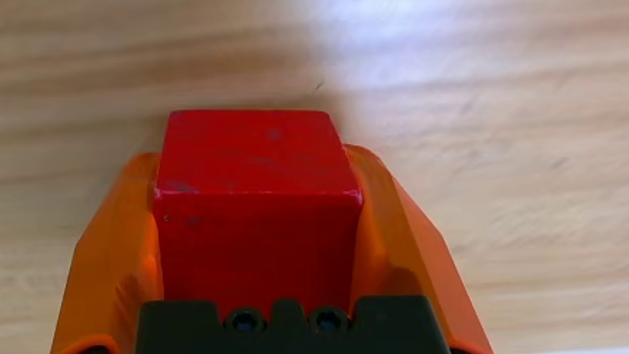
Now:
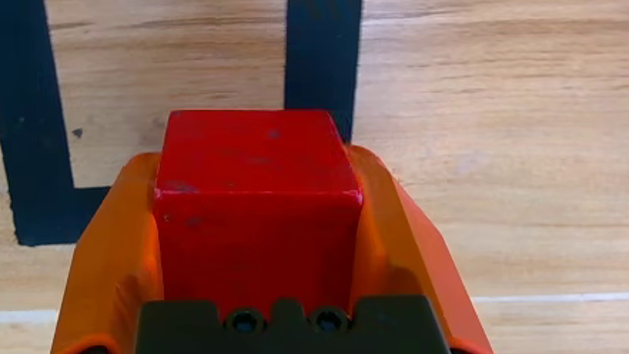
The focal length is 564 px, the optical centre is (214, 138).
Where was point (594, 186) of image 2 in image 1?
out of view
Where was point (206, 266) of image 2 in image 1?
moved
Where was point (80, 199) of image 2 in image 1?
out of view
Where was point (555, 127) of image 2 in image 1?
out of view
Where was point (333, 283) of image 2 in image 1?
moved
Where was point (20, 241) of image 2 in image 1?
out of view
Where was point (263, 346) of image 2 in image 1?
on the gripper
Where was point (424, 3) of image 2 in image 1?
out of view
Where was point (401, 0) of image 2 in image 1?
out of view
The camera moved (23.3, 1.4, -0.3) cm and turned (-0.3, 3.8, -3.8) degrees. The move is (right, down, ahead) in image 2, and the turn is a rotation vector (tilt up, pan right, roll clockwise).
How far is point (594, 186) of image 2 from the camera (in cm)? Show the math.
Match in image 1: out of view, so can't triangulate
Estimated depth ≈ 16.9 cm
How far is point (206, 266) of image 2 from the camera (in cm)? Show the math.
Match in image 1: it moved, so can't triangulate
Estimated depth ≈ 11.7 cm
